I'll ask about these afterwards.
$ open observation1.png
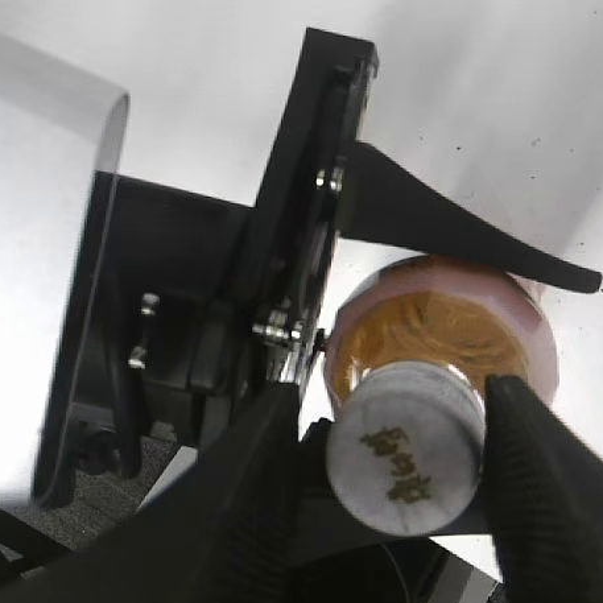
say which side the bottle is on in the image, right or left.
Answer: right
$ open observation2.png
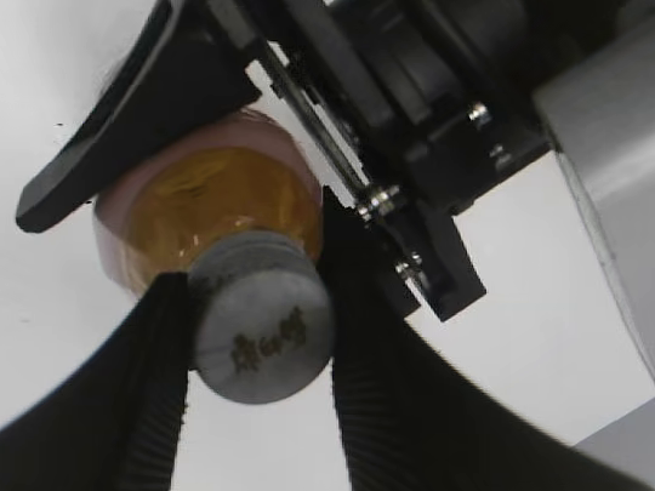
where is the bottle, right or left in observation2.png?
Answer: left
